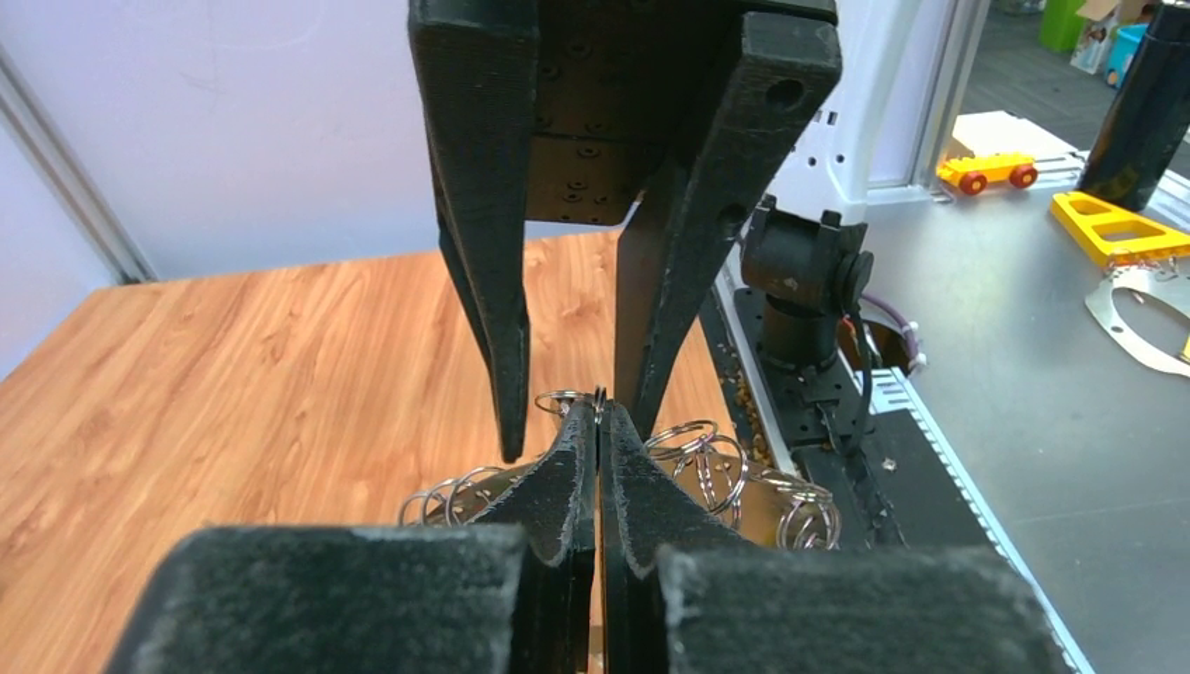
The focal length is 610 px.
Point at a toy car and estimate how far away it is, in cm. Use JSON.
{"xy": [968, 172], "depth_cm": 72.3}
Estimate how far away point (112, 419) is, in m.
0.550
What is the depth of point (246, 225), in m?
0.761
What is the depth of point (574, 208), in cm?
18.9
